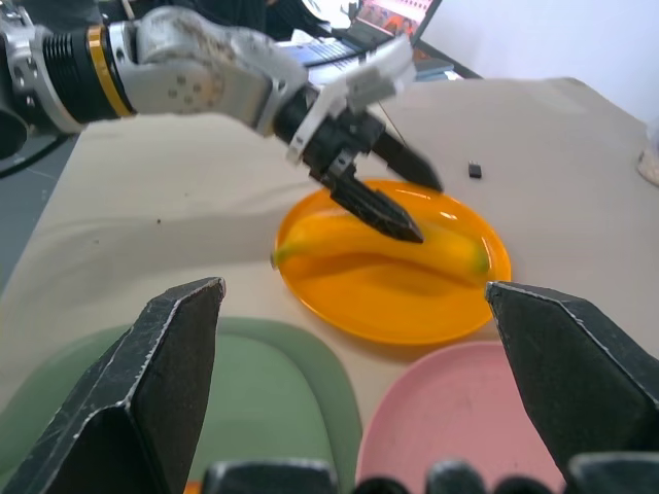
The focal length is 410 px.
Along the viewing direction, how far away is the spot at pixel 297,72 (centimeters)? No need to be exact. approx. 30 centimeters
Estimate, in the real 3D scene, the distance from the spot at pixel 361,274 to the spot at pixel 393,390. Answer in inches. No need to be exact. approx. 4 inches
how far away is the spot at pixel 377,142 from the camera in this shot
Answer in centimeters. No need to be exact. approx. 33 centimeters
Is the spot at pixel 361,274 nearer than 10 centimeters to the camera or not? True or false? false
